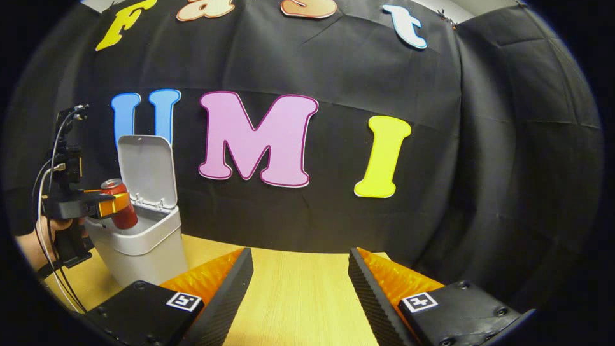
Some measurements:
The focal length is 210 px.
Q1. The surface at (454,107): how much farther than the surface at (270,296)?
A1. The surface at (454,107) is farther by 12.9 centimeters.

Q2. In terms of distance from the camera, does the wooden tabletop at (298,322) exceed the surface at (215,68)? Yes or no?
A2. no

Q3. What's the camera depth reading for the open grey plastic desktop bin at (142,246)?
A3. Roughly 25.6 centimeters.

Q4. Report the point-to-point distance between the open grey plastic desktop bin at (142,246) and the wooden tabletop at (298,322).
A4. They're about 41.7 centimeters apart.

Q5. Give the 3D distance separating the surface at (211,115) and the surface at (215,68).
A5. Somewhere around 17.4 centimeters.

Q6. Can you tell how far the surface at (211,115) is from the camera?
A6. Depth: 52.5 centimeters.

